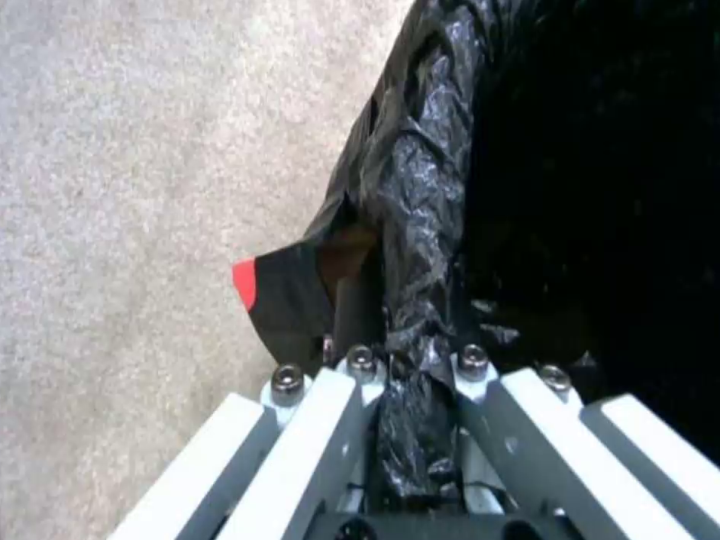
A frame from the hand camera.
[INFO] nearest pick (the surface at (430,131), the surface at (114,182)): The surface at (430,131)
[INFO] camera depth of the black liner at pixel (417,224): 10.2 cm
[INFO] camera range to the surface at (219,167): 34.6 cm
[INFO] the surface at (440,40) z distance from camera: 11.6 cm
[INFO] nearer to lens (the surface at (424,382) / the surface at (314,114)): The surface at (424,382)
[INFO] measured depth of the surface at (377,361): 9.8 cm
